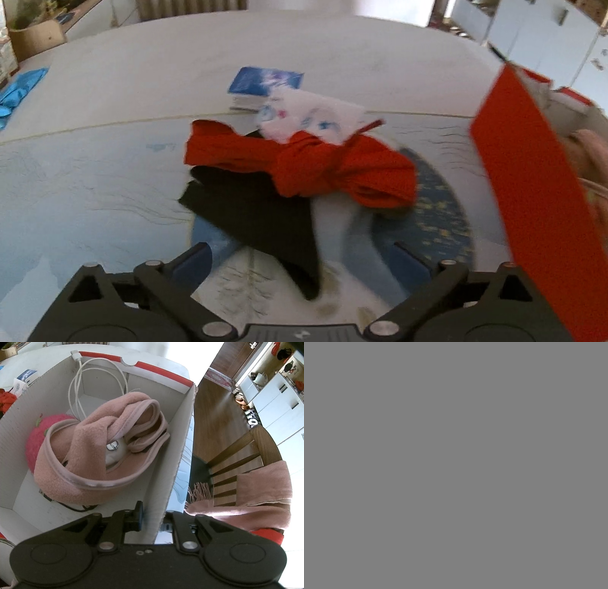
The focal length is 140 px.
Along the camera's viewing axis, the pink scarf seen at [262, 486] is 32.0 cm out.
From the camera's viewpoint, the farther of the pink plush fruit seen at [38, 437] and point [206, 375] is point [206, 375].
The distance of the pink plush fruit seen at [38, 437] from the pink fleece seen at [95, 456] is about 8.6 cm.
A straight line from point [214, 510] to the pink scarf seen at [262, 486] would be 17.7 cm long.
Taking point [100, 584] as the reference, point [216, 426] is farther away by 135.7 cm.
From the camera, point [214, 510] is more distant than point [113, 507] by 22.8 cm.
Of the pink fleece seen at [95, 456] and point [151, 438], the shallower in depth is the pink fleece seen at [95, 456].
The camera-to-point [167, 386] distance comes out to 19.4 cm.
